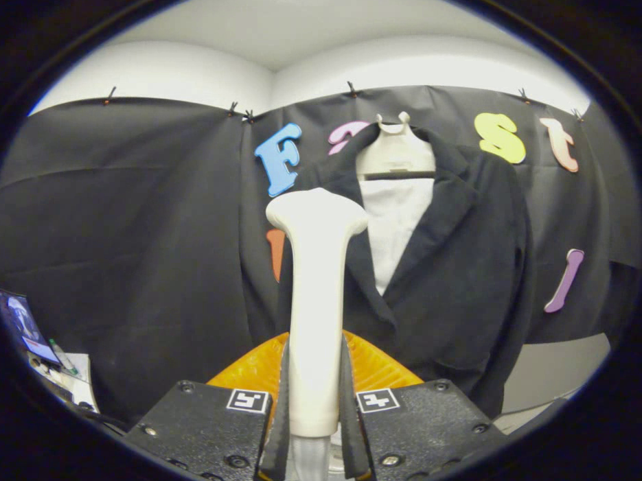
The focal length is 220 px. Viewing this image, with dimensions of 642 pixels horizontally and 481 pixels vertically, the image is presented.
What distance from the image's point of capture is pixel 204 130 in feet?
2.548

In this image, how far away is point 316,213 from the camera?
0.535 feet

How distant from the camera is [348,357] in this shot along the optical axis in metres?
0.101

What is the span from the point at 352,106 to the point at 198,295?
1.135 m

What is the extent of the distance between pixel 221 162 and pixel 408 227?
912 millimetres

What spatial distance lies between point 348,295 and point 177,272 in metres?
0.694

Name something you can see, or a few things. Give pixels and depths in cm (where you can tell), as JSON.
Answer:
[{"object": "pale hanger form", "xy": [394, 157]}, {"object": "dark jacket", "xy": [464, 270], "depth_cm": 25.0}, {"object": "small lit screen", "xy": [25, 324]}]

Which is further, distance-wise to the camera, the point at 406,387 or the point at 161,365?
the point at 161,365

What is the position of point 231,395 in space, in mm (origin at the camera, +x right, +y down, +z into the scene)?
(-33, 67, 57)

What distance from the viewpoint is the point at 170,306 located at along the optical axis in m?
0.661

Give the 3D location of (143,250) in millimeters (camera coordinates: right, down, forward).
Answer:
(-627, 37, 594)

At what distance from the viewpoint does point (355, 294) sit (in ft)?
1.093

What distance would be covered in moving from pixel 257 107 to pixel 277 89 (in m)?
0.309

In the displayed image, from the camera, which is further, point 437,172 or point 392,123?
point 392,123

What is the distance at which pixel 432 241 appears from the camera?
258 millimetres

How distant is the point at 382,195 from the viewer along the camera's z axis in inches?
12.48

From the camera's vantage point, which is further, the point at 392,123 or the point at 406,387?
the point at 392,123

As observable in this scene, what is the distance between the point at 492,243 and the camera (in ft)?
0.773
